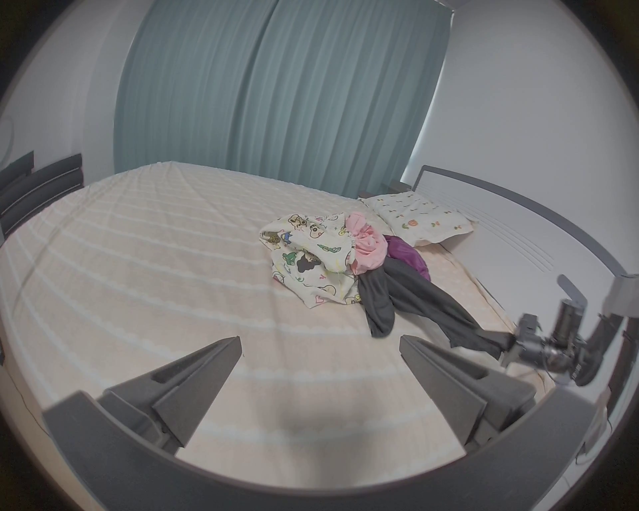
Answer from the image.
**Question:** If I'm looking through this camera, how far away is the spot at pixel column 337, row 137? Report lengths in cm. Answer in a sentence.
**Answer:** Seen from the camera, the spot at pixel column 337, row 137 lies at a depth of 132 centimetres.

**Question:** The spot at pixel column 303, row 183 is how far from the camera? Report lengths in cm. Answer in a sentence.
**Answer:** The range from the camera to the spot at pixel column 303, row 183 is 154 centimetres.

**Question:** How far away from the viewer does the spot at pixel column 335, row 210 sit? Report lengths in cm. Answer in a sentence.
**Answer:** The estimated depth of the spot at pixel column 335, row 210 from the camera is 88 centimetres.

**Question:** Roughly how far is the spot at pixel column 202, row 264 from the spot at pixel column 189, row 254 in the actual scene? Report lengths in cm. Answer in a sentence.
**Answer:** The distance from the spot at pixel column 202, row 264 to the spot at pixel column 189, row 254 is 5 centimetres.

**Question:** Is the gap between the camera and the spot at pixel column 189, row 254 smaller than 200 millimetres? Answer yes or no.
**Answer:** no

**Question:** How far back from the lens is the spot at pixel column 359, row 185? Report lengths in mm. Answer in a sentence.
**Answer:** Along the camera's viewing axis, the spot at pixel column 359, row 185 is 1594 millimetres out.

